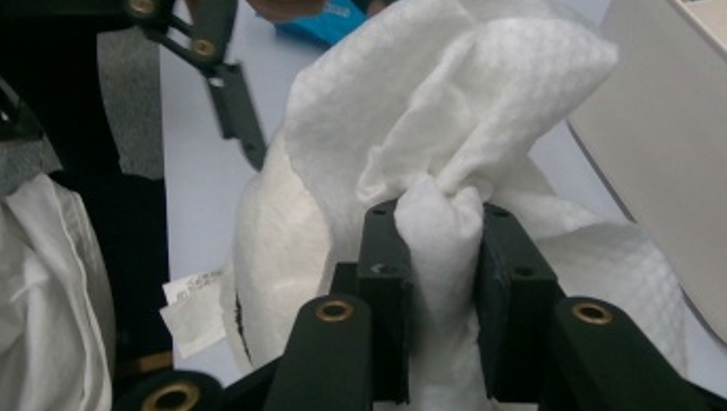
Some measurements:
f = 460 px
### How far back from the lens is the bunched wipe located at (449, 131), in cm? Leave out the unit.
9.4

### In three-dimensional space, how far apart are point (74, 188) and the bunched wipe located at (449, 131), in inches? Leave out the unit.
17.4

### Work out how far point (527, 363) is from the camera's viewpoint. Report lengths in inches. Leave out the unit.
2.9

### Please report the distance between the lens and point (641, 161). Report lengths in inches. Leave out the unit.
12.1

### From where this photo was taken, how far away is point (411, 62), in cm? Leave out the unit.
9.1

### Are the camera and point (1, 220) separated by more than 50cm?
No

